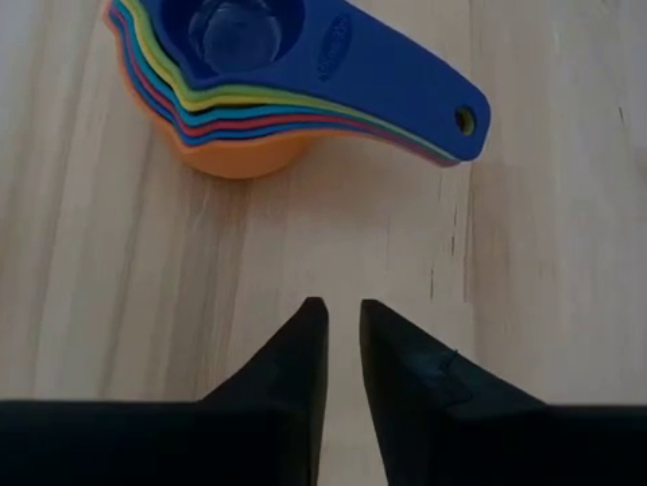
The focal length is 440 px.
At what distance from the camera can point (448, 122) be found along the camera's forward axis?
0.161 m

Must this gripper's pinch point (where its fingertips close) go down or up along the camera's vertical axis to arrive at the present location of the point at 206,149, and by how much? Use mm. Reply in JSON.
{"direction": "up", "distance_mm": 56}

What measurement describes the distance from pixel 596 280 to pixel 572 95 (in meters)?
0.103

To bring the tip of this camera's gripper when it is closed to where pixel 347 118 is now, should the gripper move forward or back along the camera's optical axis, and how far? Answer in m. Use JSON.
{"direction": "forward", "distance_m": 0.042}

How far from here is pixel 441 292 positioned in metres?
0.213

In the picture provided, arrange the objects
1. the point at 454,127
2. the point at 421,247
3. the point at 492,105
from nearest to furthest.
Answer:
the point at 454,127 < the point at 421,247 < the point at 492,105

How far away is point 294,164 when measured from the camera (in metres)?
0.217

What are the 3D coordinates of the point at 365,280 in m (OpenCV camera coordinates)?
(0.020, 0.018, 0.209)

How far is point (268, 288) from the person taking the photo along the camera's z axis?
0.663 feet

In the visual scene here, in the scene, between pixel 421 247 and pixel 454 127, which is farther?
pixel 421 247

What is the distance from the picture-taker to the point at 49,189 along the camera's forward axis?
199 mm

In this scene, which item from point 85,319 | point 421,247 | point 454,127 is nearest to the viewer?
point 454,127

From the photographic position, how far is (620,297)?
0.224m

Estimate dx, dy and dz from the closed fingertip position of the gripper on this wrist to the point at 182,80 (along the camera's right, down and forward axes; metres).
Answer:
(-0.055, -0.075, 0.036)

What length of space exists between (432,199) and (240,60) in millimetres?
116

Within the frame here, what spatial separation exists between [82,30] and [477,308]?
9.51 inches

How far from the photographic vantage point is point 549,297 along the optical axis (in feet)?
0.719

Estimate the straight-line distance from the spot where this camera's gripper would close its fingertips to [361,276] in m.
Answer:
0.100

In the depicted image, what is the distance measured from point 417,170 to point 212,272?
0.372 feet

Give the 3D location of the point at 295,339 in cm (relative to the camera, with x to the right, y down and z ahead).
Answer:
(-0.5, 1.8, 7.9)

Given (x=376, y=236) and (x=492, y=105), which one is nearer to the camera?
(x=376, y=236)

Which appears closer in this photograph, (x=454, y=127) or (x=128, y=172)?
(x=454, y=127)

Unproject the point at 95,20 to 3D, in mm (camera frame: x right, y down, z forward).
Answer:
(-117, -114, 220)

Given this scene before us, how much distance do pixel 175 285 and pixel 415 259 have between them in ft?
0.374

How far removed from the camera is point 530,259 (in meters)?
0.222

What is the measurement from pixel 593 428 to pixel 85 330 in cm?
19.9

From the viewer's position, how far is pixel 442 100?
160 millimetres
